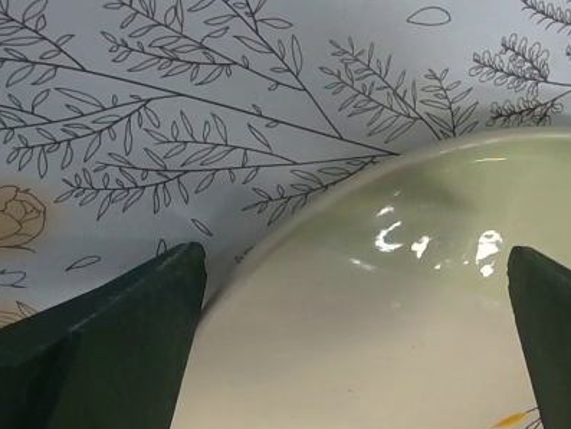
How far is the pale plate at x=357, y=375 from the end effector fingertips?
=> 0.051 meters.
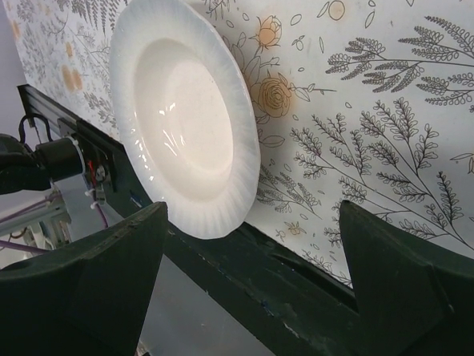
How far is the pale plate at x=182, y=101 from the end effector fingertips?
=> 0.149 meters.
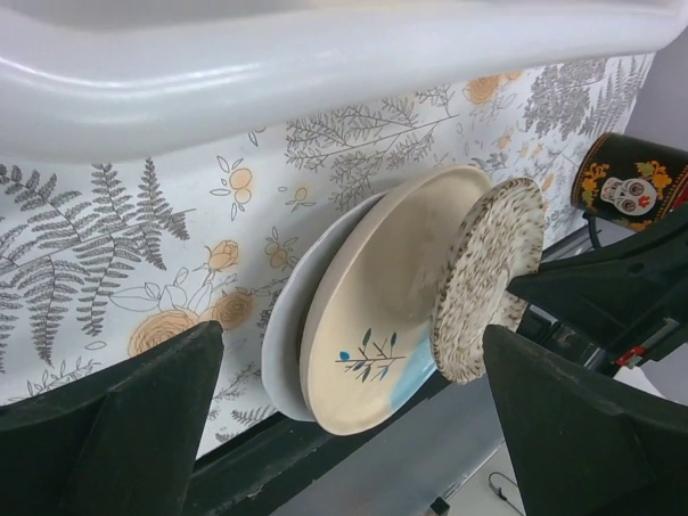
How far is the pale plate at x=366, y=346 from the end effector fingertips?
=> 0.154 meters.
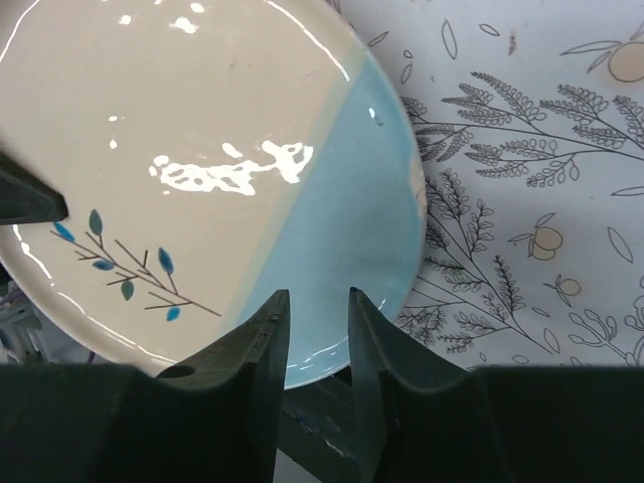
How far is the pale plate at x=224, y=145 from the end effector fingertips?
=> 0.070 meters.
